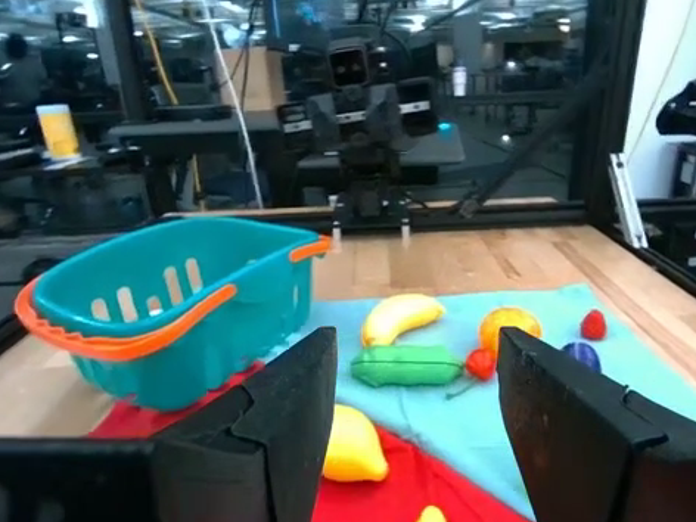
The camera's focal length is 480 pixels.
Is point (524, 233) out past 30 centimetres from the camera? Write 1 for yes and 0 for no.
1
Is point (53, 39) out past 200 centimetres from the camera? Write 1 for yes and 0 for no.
1
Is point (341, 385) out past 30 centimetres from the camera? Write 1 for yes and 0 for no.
1
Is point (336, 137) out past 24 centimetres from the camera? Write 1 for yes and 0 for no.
1
